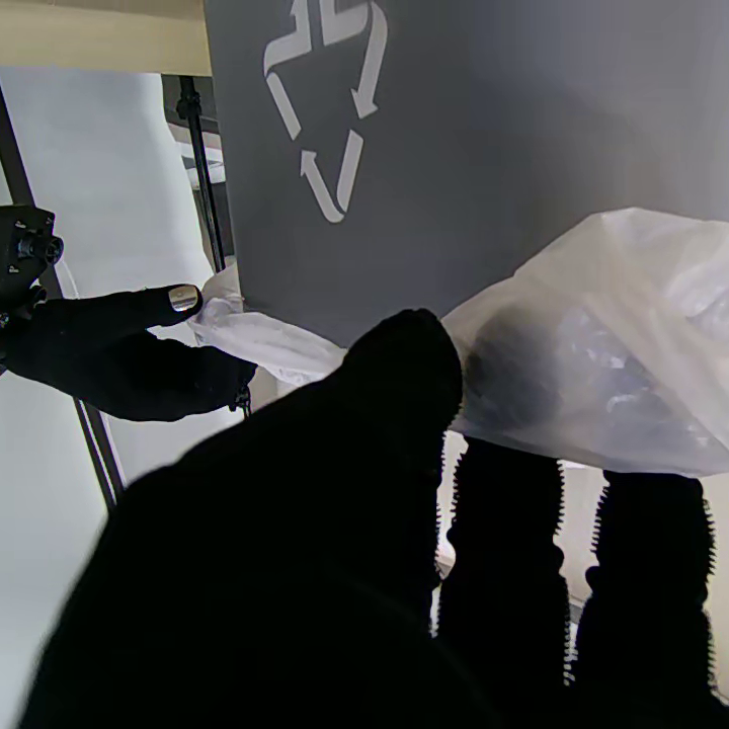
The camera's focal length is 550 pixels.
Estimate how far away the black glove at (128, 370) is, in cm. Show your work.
Physical size ~ 7.5 cm
Endpoints: (120, 292), (134, 420)
Size in the image = sqrt((134 - 120)**2 + (420 - 292)**2) = 129 px
Distance = focal length * physical size / size in the image = 550 * 7.5 / 129 = 32.0 cm
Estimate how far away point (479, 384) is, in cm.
11.9
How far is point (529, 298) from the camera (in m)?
0.113
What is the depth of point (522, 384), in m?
0.115
